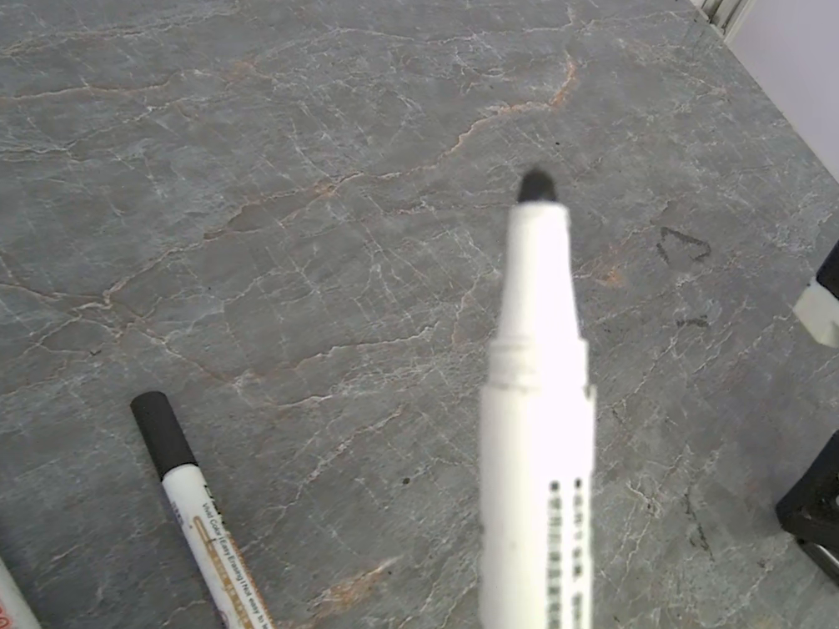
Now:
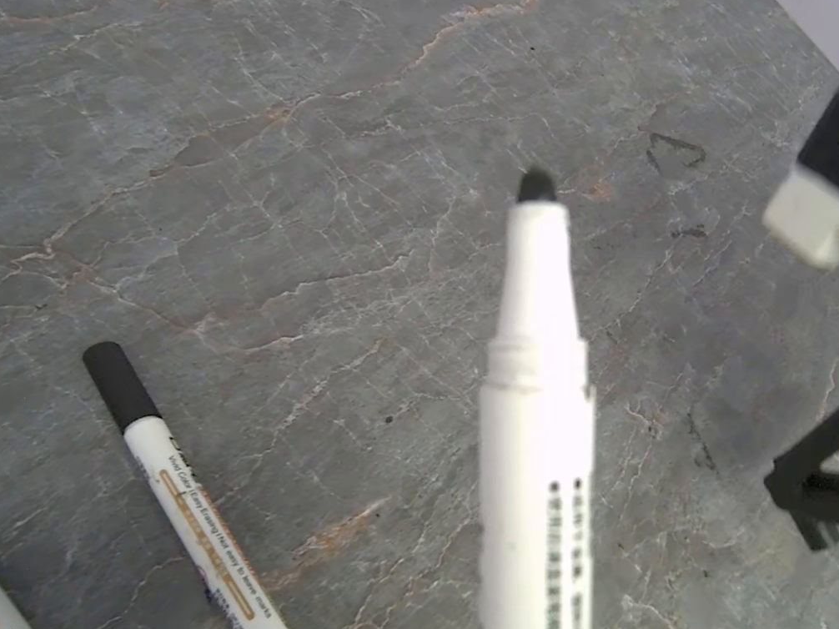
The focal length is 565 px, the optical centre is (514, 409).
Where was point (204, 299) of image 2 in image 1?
[244, 356]
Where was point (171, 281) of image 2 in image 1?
[215, 337]
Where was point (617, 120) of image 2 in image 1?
[631, 213]
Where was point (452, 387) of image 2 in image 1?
[466, 454]
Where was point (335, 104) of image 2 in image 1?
[376, 183]
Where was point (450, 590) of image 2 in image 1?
out of view
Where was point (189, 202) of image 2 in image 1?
[238, 264]
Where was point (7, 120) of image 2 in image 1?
[81, 179]
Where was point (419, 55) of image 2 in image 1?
[454, 143]
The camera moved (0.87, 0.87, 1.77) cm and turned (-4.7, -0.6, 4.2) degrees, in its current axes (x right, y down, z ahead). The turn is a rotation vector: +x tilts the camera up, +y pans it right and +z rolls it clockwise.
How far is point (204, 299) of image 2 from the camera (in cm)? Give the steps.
Same point in image 1: (244, 356)
Lens distortion: small
With the camera's turn undone = (244, 356) rotated by (4.7, 0.6, -4.2) degrees = (244, 329)
Shift in x = 244 − 204 = 40 px
Pixels from centre = 244 − 514 = -270 px
Depth = (focal length × move right − pixels from centre × move ahead) ÷ shift = (565 × 0.87 − (-270) × 1.77) ÷ 40 = (491.55 − (-477.9)) ÷ 40 = 969.45 ÷ 40 = 24.2 cm
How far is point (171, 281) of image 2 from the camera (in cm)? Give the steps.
Same point in image 1: (215, 337)
Lens distortion: small
With the camera's turn undone = (215, 337) rotated by (4.7, 0.6, -4.2) degrees = (213, 312)
Shift in x = 213 − 171 = 42 px
Pixels from centre = 213 − 514 = -301 px
Depth = (focal length × move right − pixels from centre × move ahead) ÷ shift = (565 × 0.87 − (-301) × 1.77) ÷ 42 = (491.55 − (-532.77)) ÷ 42 = 1024.32 ÷ 42 = 24.4 cm
